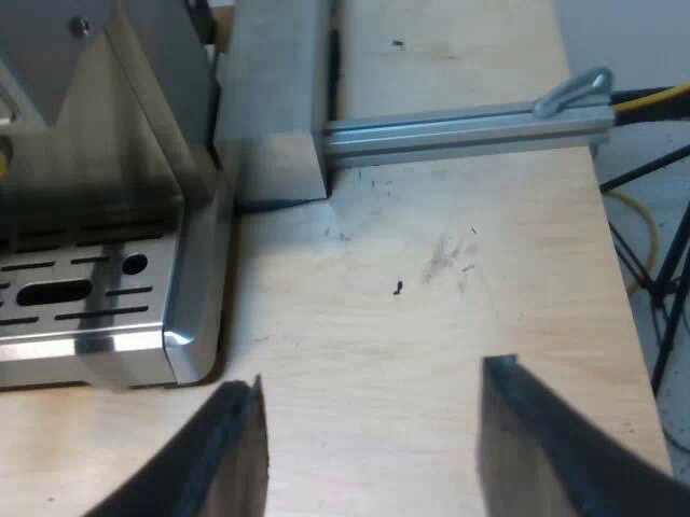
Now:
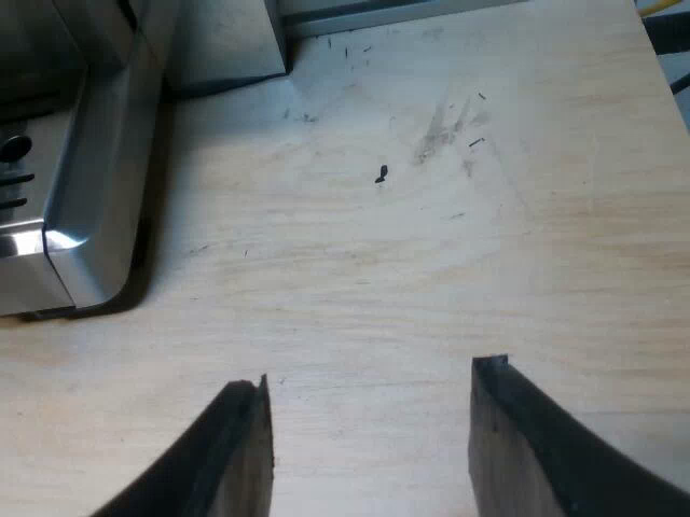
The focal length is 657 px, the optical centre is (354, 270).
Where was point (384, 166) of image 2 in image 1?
[400, 282]
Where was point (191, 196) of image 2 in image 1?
[255, 295]
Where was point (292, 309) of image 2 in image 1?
[331, 391]
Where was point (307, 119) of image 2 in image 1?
[343, 237]
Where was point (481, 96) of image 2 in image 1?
[473, 230]
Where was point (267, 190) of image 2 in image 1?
[313, 294]
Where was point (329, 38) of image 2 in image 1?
[360, 170]
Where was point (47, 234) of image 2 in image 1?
[165, 334]
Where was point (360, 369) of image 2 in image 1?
[380, 439]
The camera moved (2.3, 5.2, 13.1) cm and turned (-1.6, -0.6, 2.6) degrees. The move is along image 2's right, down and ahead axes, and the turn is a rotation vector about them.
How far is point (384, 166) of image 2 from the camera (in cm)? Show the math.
Match in image 1: (400, 282)
Lens distortion: small
With the camera's turn undone = (400, 282) rotated by (1.6, 0.6, -2.6) degrees = (407, 261)
Disparity in y = 261 - 166 = 95 px
Pixels from centre = 261 - 270 = -9 px
Depth = (focal length × move down - pixels from centre × move ahead) / disparity = (657 × 5.2 - (-9) × 13.1) / 95 = (3416.4 - (-117.9)) / 95 = 3534.3 / 95 = 37.2 cm
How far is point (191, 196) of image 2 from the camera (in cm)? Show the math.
Match in image 1: (255, 295)
Lens distortion: small
With the camera's turn undone = (255, 295) rotated by (1.6, 0.6, -2.6) degrees = (263, 281)
Disparity in y = 281 - 196 = 85 px
Pixels from centre = 281 - 270 = 11 px
Depth = (focal length × move down - pixels from centre × move ahead) / disparity = (657 × 5.2 - 11 × 13.1) / 85 = (3416.4 - 144.1) / 85 = 3272.3 / 85 = 38.5 cm
